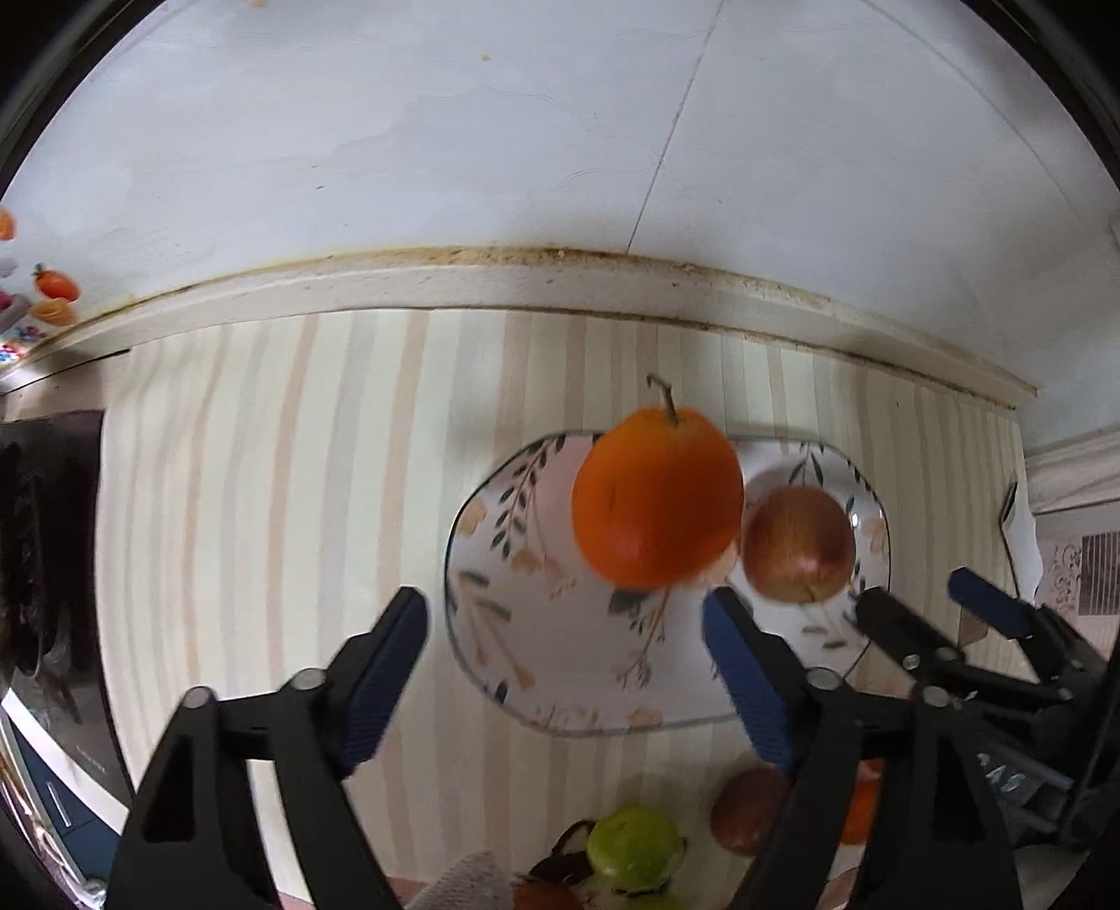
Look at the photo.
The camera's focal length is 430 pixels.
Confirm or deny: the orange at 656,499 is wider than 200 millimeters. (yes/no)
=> No
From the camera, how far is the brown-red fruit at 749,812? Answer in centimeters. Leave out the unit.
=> 17.7
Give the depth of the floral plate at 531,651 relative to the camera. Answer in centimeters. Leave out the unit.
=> 21.5
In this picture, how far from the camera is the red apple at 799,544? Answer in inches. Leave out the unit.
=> 7.0
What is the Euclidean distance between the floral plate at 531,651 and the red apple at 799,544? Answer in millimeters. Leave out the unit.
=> 146
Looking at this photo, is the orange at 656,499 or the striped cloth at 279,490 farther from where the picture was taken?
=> striped cloth
